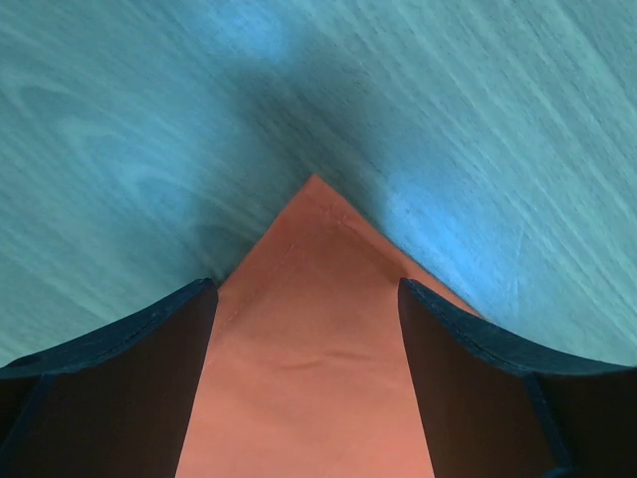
Euclidean distance, fingertips → the orange cloth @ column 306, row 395 (centimeters)?
5.9cm.
